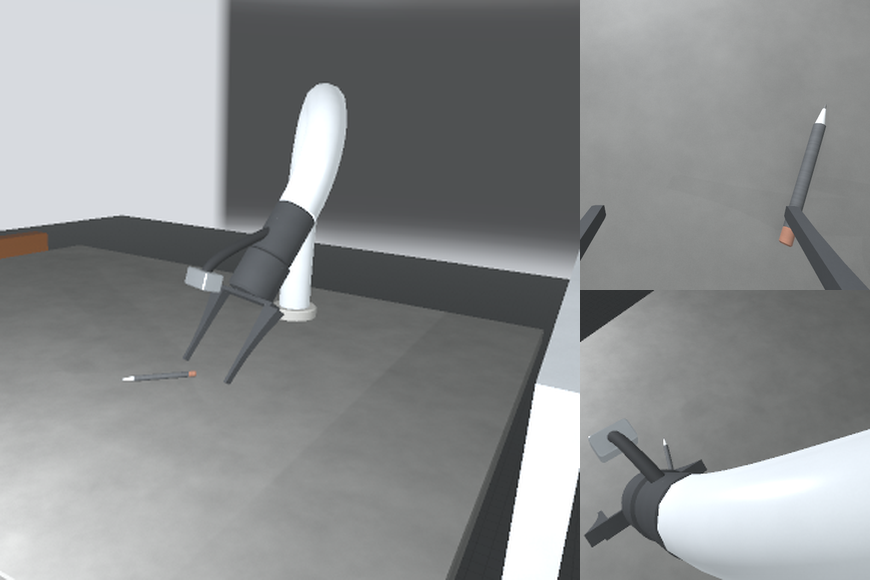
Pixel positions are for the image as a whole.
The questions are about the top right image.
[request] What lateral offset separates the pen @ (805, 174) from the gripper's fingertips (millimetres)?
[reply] right 75 mm
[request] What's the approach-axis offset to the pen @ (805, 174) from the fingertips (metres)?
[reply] 0.033 m
